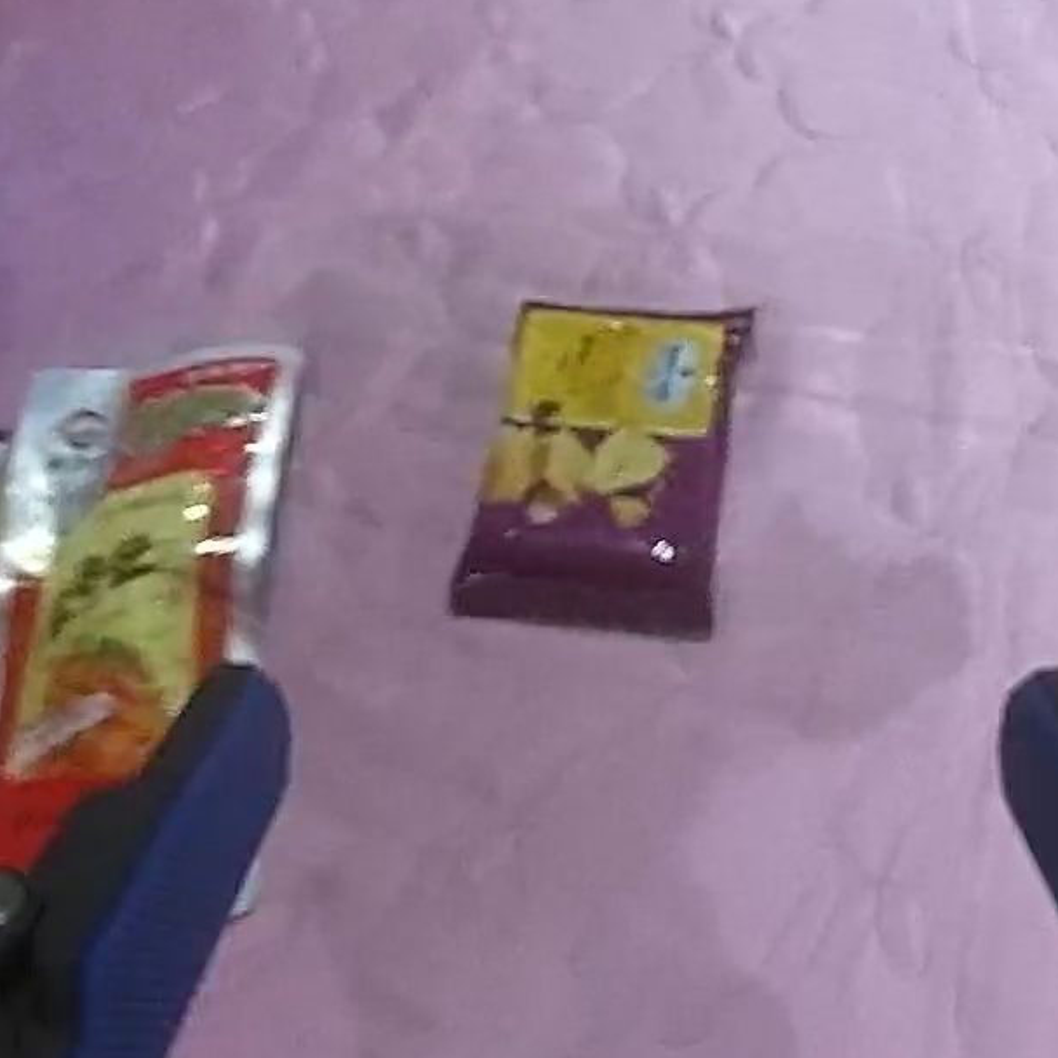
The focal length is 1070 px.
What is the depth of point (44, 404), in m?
0.255
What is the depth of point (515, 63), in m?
0.302
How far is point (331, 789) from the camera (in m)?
0.199
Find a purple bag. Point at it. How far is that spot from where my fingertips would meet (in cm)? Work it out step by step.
Where the fingertips would meet: pixel (651, 688), depth ~ 12.9 cm
Purple bag: pixel (604, 474), depth ~ 22.1 cm
Ahead = object depth - fingertip depth = 22.1 - 12.9 = 9.2 cm
Right of the fingertips ~ -0.9 cm
Down from the fingertips ~ -2.0 cm
Straight-line distance = sqrt(ahead**2 + right**2 + down**2) = sqrt(9.2**2 + (-0.9)**2 + (-2.0)**2) = 9.5 cm
